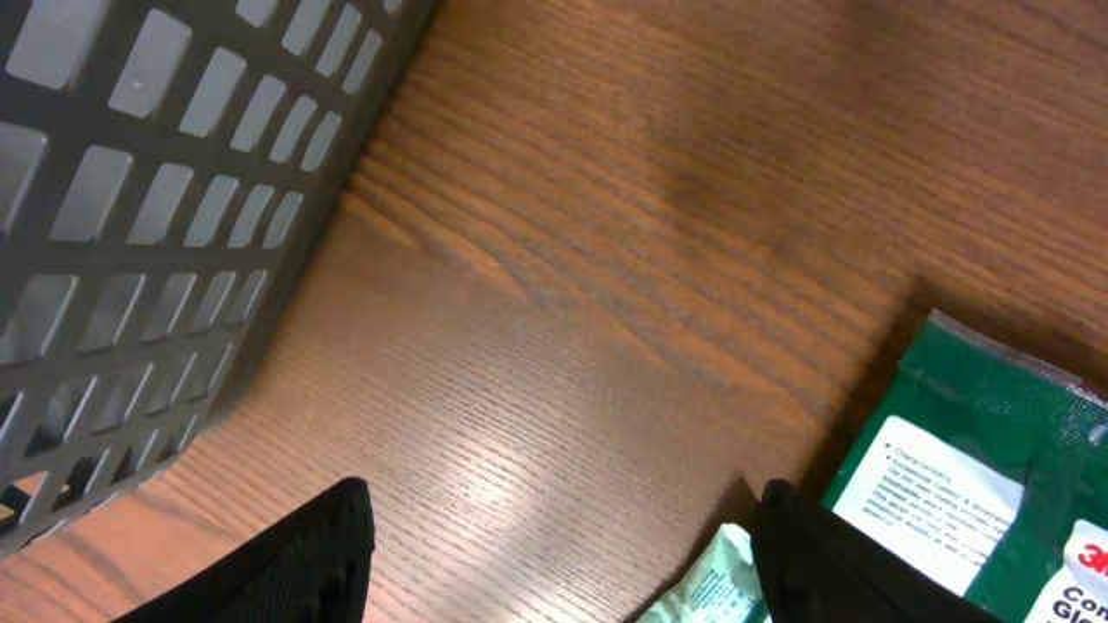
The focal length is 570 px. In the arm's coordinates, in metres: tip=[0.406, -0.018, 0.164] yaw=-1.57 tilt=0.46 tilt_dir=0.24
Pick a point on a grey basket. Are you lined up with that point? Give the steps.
Grey basket: pixel (191, 106)
Going straight down, the gripper lands at: (599, 380)
Error right in the picture ≈ -0.109 m
Error up in the picture ≈ 0.090 m
Picture right, in the arm's axes = (cos(yaw), sin(yaw)) = (cos(-1.57), sin(-1.57)) = (0.001, -1.000)
Picture up, in the arm's axes = (-sin(yaw), cos(yaw)) = (1.000, 0.001)
Move = error right × picture right + error up × picture up = -0.109 × (0.001, -1.000) + 0.090 × (1.000, 0.001) = (0.090, 0.109) m
New position = tip + move = (0.406, -0.018) + (0.090, 0.109) = (0.496, 0.091) m
Length of the move = √(0.090² + 0.109²) = 0.141 m
Lined up (within 0.02 m)? 0.141 ≥ 0.02, so no
